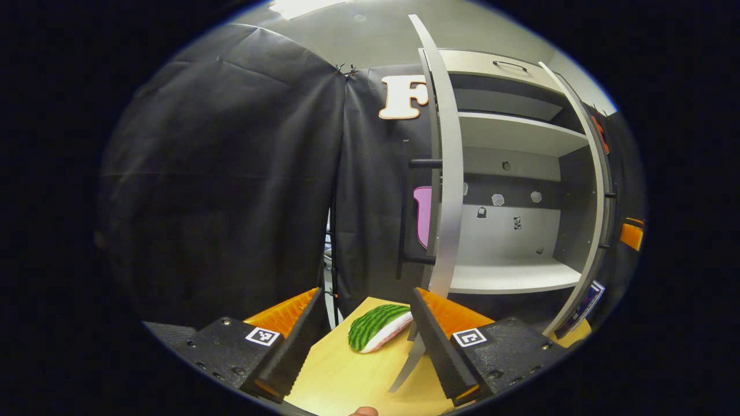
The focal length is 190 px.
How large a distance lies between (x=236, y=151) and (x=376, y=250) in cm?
69.2

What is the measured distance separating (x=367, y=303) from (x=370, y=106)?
1065mm

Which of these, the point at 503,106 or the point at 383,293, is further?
the point at 383,293

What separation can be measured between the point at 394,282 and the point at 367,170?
581 millimetres

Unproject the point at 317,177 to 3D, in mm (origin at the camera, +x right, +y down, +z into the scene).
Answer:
(-201, -150, 689)

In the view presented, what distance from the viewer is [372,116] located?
77.1 cm

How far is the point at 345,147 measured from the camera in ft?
2.571

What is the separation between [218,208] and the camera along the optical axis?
36.7 centimetres

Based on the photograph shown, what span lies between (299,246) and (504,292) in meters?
0.653

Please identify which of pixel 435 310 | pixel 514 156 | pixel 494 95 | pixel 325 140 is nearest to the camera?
pixel 435 310

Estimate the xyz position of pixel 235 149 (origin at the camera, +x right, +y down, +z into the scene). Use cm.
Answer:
(-37.3, -19.4, 39.0)

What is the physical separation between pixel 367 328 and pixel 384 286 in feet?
1.146

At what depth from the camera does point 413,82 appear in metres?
0.660

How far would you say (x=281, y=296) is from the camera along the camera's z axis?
537 mm

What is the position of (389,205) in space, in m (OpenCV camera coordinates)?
(0.087, -0.024, 0.773)

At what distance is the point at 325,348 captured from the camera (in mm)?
420

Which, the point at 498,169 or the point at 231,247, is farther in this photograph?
the point at 498,169

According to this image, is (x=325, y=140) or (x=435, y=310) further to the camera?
(x=325, y=140)

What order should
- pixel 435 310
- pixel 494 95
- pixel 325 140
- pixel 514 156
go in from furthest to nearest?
pixel 325 140, pixel 514 156, pixel 494 95, pixel 435 310

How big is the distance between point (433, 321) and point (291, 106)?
754mm

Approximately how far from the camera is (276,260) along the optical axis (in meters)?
0.537

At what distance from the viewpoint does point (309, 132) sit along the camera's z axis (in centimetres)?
62.0

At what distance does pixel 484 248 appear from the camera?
534mm
